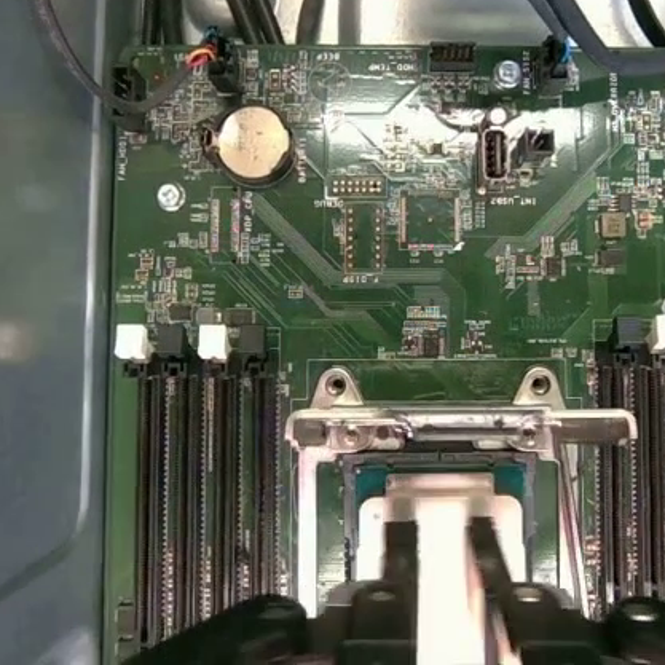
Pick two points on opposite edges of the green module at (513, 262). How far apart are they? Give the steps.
True span: about 13.7 cm
Edges: (512, 544), (514, 47)
Span in pixels = sqrt((514 - 512)^2 + (544 - 47)^2) = 497 px
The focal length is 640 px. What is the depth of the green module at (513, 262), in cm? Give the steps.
Distance from the camera = focal length * true span / span in pixels = 640 * 13.7 / 497 = 17.6 cm
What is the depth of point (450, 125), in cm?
17.9
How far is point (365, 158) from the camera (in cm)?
17.8
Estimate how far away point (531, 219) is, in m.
0.18
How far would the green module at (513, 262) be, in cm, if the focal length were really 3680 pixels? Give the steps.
Distance from the camera = focal length * true span / span in pixels = 3680 * 13.7 / 497 = 101.4 cm
